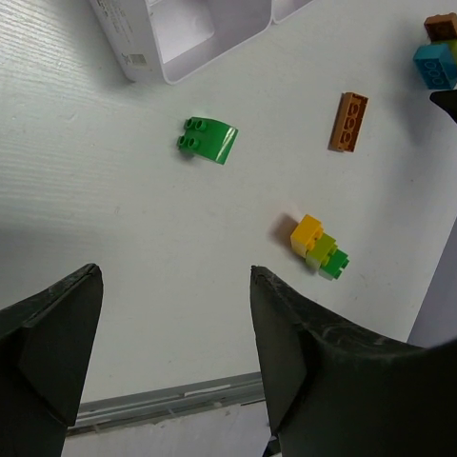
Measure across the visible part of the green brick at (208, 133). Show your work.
Real size: about 3.1 cm
Opposite edges: (201, 155), (213, 120)
Size in pixels = sqrt((213 - 201)^2 + (155 - 120)^2) = 37 px
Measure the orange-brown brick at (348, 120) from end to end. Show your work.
Real size: about 6.5 cm
Opposite edges: (341, 150), (356, 94)
Size in pixels = sqrt((356 - 341)^2 + (150 - 94)^2) = 58 px
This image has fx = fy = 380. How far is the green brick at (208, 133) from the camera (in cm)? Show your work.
Distance from the camera = focal length * real size / size in pixels = 380 * 3.1 / 37 = 31.8 cm
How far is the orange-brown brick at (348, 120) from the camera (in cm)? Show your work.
Distance from the camera = focal length * real size / size in pixels = 380 * 6.5 / 58 = 42.6 cm
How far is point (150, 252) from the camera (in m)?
0.36
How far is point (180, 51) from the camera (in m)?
0.31
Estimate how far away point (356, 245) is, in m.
0.53
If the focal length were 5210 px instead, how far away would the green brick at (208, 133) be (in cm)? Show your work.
Distance from the camera = focal length * real size / size in pixels = 5210 * 3.1 / 37 = 436.5 cm
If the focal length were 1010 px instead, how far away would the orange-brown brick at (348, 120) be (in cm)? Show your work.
Distance from the camera = focal length * real size / size in pixels = 1010 * 6.5 / 58 = 113.2 cm
